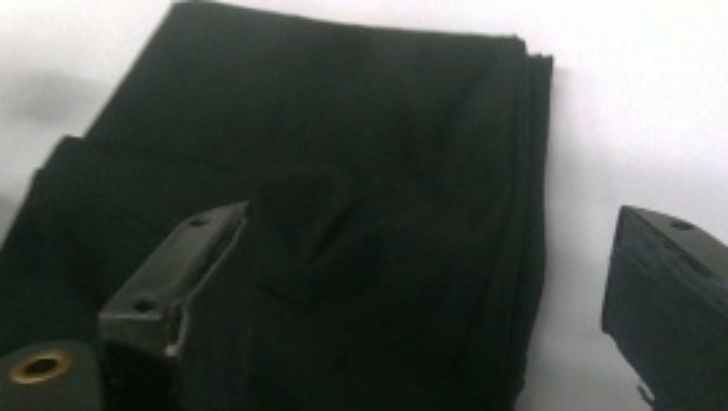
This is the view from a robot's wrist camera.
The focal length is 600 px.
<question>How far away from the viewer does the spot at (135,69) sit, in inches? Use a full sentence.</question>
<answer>Looking through the camera, the spot at (135,69) is about 9 in away.</answer>
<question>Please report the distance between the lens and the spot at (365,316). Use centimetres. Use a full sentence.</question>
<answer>The spot at (365,316) is at a depth of 16 cm.</answer>
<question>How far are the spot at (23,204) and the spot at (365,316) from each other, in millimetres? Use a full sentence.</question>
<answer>The distance of the spot at (23,204) from the spot at (365,316) is about 131 mm.</answer>
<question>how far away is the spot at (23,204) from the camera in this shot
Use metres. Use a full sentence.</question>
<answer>The camera is separated from the spot at (23,204) by 0.21 m.</answer>
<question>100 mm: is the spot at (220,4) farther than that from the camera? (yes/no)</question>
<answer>Yes</answer>
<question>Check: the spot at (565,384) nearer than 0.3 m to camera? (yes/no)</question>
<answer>Yes</answer>
